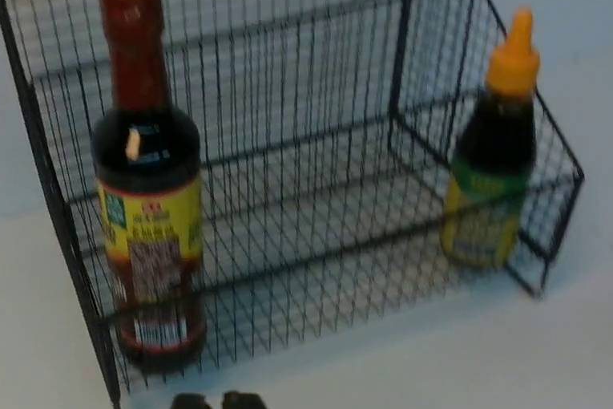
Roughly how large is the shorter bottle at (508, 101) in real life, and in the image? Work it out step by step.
Physical size ≈ 19.0 cm
Edge pixels: (467, 265), (531, 12)
Size in the image = √((531 - 467)² + (265 - 12)²) = 261 px
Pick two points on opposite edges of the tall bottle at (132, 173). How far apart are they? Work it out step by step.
Physical size ≈ 5.9 cm
Edge pixels: (96, 175), (199, 170)
Size in the image = √((199 - 96)² + (175 - 170)²) = 103 px
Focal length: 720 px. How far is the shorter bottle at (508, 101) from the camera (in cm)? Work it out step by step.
Depth = focal length × physical size / size in the image = 720 × 19.0 / 261 = 52.4 cm
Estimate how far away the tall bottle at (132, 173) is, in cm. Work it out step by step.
Depth = focal length × physical size / size in the image = 720 × 5.9 / 103 = 41.2 cm
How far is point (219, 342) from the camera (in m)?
0.568
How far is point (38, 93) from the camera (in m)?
0.627
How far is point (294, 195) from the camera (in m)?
0.698
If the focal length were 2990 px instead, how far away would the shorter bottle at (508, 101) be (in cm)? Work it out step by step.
Depth = focal length × physical size / size in the image = 2990 × 19.0 / 261 = 217.7 cm
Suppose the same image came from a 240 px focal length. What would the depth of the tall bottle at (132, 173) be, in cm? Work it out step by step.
Depth = focal length × physical size / size in the image = 240 × 5.9 / 103 = 13.7 cm
